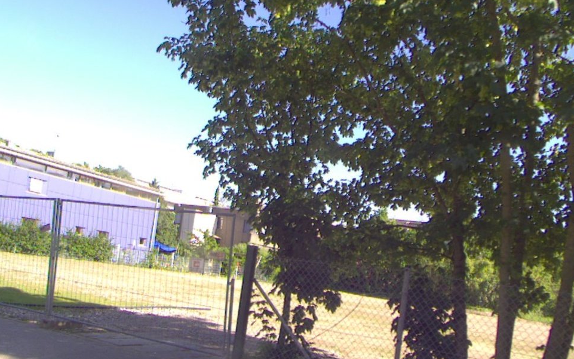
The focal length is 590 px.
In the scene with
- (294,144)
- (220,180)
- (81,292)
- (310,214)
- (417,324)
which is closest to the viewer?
(417,324)

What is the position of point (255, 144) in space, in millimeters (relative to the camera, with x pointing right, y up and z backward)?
(-495, 512, -9309)

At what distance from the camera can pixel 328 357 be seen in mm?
10387

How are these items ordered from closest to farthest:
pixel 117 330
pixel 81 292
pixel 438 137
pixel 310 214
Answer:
1. pixel 438 137
2. pixel 310 214
3. pixel 117 330
4. pixel 81 292

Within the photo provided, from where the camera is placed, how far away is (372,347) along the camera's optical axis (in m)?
13.0

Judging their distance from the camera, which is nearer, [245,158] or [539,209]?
[539,209]

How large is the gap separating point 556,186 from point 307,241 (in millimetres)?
3924

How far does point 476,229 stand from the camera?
674 cm

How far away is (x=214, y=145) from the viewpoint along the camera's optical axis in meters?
8.99

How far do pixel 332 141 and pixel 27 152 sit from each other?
41.5m

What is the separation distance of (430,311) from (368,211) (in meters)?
3.11

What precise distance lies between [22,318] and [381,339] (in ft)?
29.9

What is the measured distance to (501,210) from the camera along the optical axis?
26.0 ft

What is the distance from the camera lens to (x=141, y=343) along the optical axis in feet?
29.9

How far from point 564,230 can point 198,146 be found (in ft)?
16.3

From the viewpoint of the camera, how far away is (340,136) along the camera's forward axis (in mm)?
9471

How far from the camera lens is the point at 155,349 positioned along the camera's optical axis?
344 inches

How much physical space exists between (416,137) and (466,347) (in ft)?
7.94

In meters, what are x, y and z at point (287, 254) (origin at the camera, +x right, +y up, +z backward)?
(0.01, -0.94, -7.62)

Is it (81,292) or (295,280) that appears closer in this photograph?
(295,280)

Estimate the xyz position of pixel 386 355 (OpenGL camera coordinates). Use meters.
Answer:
(2.09, -3.53, -12.07)

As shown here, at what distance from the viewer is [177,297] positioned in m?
18.7

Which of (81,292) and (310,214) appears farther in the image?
(81,292)
